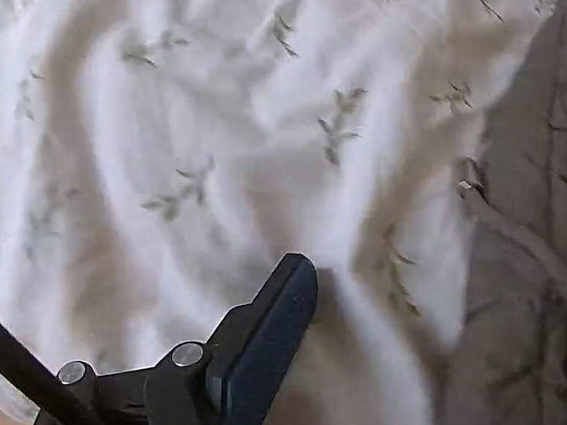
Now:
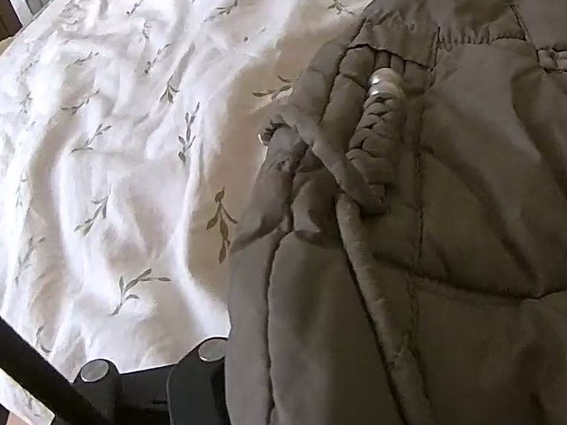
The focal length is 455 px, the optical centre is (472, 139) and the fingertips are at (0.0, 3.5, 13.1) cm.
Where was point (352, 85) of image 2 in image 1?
out of view
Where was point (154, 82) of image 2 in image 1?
out of view
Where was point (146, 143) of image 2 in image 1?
[249, 95]
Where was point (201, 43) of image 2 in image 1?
out of view
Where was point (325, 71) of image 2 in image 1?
[539, 161]
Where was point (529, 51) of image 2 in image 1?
out of view
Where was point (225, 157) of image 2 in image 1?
[404, 182]
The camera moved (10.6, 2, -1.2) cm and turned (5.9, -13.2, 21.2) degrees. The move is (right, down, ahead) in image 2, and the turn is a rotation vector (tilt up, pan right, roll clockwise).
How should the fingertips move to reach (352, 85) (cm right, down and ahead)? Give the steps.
Same point in image 1: out of view, so can't triangulate
Depth by eye ≈ 14.1 cm
Right of the camera = (x − centre x) × depth / focal length = (352 − 472) × 14.1 / 455 = -3.7 cm
Down from the camera = (y − centre y) × depth / focal length = (85 − 139) × 14.1 / 455 = -1.7 cm
From the fingertips = (right, down, depth) − fingertips = (-3.7, -1.7, 14.1) − (0.0, 3.5, 13.1) = (-3.7, -5.2, 1.0) cm
Is that point where the fingertips would close? no
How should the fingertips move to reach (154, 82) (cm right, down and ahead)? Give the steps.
Same point in image 1: out of view, so can't triangulate
Depth by eye ≈ 19.7 cm
Right of the camera ≈ -16.9 cm
Down from the camera ≈ -3.0 cm
From the fingertips = (right, down, depth) − fingertips = (-16.9, -3.0, 19.7) − (0.0, 3.5, 13.1) = (-16.9, -6.5, 6.6) cm
Is that point where the fingertips would close? no
